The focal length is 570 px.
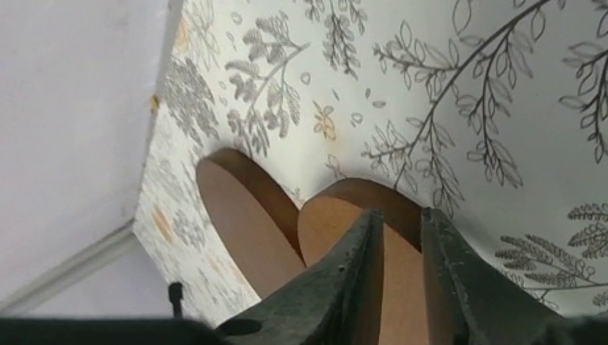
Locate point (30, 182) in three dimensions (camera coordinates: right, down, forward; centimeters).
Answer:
(-17.8, 0.6, 41.6)

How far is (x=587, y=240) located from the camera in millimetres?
110

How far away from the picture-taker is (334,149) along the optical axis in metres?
0.18

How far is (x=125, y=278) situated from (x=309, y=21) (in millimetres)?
770

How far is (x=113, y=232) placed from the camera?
0.81 m

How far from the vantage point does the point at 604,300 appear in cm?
11.5

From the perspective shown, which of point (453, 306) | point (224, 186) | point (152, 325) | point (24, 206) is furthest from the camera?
point (24, 206)

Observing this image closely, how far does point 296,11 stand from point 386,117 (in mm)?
40

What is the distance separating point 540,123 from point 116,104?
1.020ft

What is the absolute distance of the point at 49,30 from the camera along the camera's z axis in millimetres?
248

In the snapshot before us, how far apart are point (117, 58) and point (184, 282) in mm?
390

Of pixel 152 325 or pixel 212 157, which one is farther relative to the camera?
pixel 212 157

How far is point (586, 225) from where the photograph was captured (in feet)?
0.35

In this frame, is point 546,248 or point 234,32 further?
point 234,32

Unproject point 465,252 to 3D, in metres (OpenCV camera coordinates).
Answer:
(0.030, 0.015, 0.102)

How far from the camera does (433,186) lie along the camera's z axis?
0.15 m

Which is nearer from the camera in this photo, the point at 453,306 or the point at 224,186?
the point at 453,306

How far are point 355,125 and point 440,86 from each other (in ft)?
0.14

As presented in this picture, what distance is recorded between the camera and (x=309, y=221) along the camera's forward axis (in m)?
0.20

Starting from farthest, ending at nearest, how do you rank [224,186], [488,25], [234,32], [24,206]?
[24,206] > [224,186] > [234,32] > [488,25]

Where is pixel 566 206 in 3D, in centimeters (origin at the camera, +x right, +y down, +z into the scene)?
(5.4, 0.7, 11.0)

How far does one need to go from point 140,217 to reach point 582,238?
606 millimetres

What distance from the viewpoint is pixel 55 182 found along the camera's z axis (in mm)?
446
